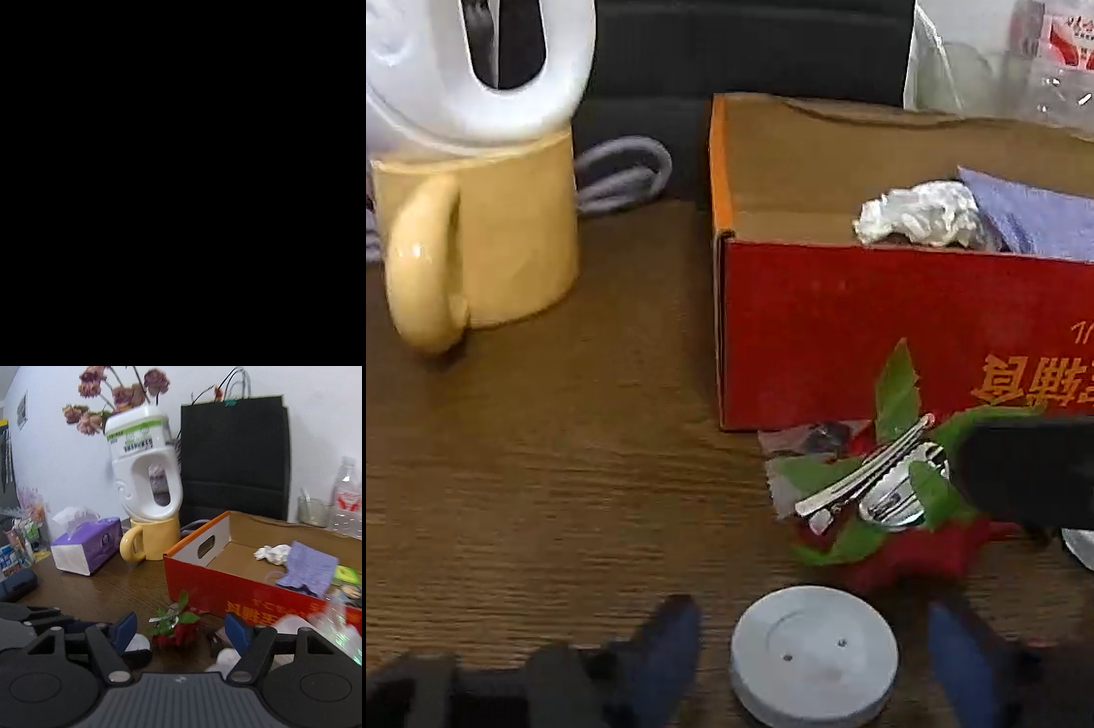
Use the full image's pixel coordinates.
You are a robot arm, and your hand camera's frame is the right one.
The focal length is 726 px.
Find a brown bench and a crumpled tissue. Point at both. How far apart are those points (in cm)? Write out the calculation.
Brown bench: pixel (433, 520), depth ≈ 19.8 cm
Crumpled tissue: pixel (917, 215), depth ≈ 37.5 cm
Difference in the image plane ≈ 22.3 cm
Depth difference = 37.5 − 19.8 = 17.7 cm
Total distance = √(difference in the image plane² + depth difference²) = √(22.3² + 17.7²) = 28.5 cm
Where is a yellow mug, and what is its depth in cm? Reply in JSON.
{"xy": [481, 249], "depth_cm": 26.6}
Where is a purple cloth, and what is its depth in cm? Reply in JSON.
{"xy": [1043, 225], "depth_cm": 37.6}
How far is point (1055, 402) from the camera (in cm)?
25.3
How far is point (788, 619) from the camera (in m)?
0.171
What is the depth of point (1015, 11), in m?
0.476
